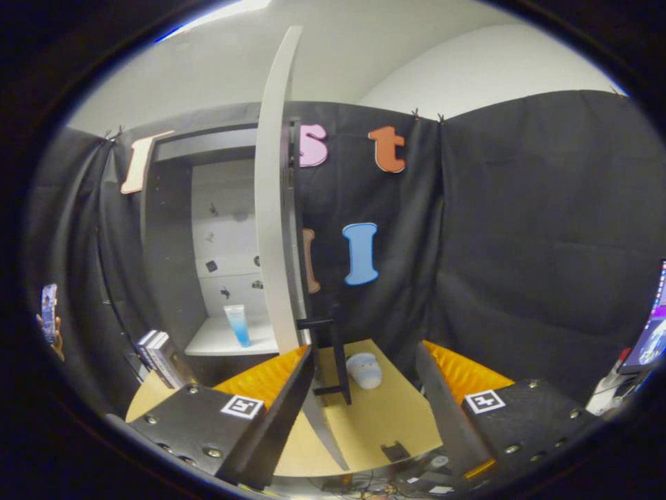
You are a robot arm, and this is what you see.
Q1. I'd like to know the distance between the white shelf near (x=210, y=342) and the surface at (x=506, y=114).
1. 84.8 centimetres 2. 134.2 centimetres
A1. 2.

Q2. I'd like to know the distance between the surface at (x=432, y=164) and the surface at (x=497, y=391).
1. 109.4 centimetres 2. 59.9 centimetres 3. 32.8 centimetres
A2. 1.

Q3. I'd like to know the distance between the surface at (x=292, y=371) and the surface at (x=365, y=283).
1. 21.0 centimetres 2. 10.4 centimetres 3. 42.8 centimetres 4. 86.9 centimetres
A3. 4.

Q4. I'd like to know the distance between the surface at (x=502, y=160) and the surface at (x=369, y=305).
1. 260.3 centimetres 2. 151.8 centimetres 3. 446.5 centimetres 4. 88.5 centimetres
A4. 4.

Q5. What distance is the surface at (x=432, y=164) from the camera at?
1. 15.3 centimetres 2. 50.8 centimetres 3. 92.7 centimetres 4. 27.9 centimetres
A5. 3.

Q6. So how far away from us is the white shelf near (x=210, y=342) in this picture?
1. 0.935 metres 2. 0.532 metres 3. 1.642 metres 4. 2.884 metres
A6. 2.

